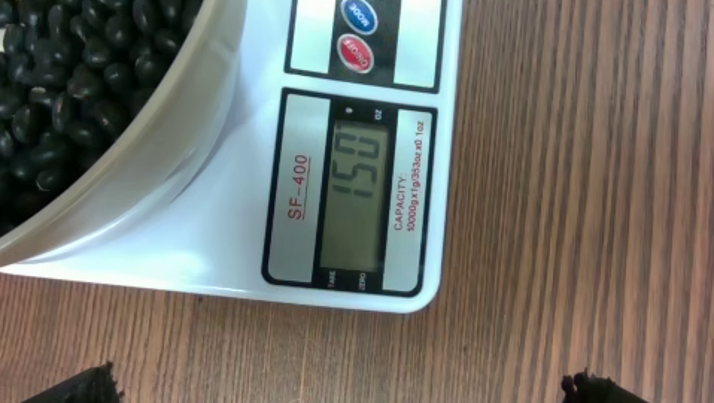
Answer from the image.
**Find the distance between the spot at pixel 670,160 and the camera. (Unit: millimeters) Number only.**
188

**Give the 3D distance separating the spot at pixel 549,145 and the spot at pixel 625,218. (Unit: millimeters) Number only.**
40

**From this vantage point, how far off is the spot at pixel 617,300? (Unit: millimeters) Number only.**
182

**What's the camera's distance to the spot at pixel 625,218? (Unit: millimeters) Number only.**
185

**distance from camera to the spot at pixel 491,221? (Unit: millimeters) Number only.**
185

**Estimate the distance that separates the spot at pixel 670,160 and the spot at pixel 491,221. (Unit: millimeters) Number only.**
74

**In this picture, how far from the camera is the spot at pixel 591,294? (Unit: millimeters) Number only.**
182

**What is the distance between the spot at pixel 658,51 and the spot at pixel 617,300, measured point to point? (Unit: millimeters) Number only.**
99

